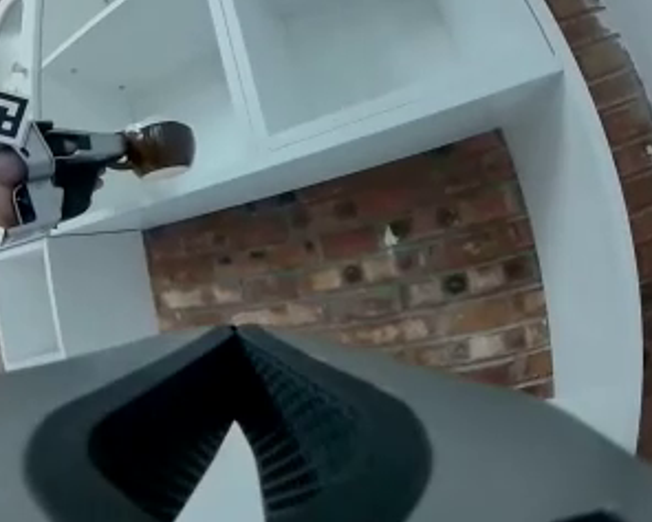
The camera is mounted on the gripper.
The camera is separated from point <529, 232> by 563 mm.
The estimated distance from point <432, 166> to point <542, 216> is 214 mm.
Point <542, 216> and point <373, 120> differ in depth, and the closer of them is point <373, 120>.
From the camera's viewpoint, the closer of point <186, 98> and point <82, 53> is point <82, 53>.
Point <373, 120> lies at a distance from point <82, 53> of about 535 mm.
The estimated depth of point <432, 166> from the camera is 578 mm.
From the lens, point <516, 311> is about 591 mm away.
